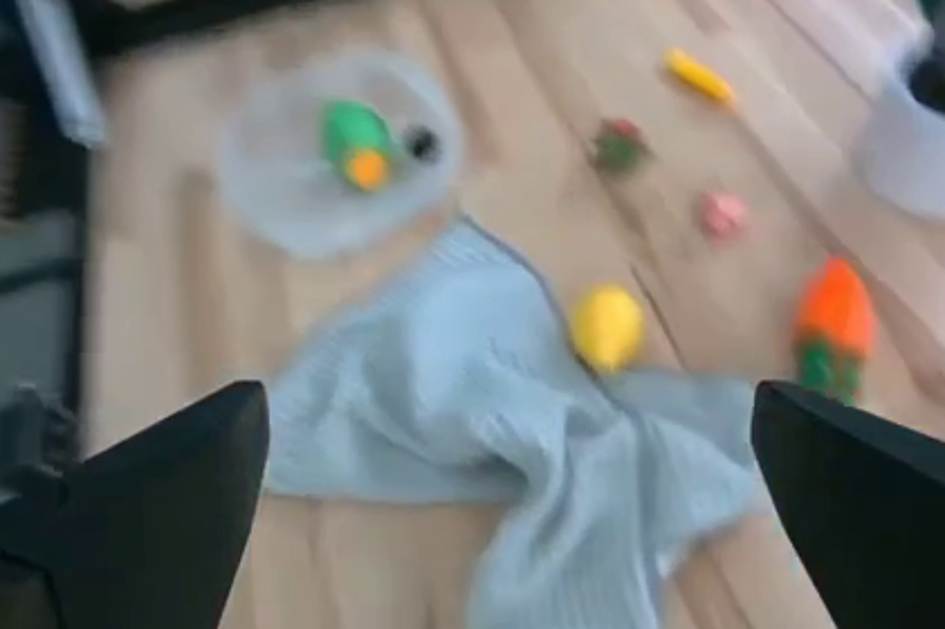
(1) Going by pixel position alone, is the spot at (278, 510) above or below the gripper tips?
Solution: below
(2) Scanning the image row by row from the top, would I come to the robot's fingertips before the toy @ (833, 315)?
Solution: no
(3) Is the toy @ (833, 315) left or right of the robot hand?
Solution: right
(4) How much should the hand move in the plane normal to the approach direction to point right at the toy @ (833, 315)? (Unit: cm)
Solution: right 19.0 cm, then down 9.8 cm
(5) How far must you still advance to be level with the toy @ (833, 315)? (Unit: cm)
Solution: 27.3 cm
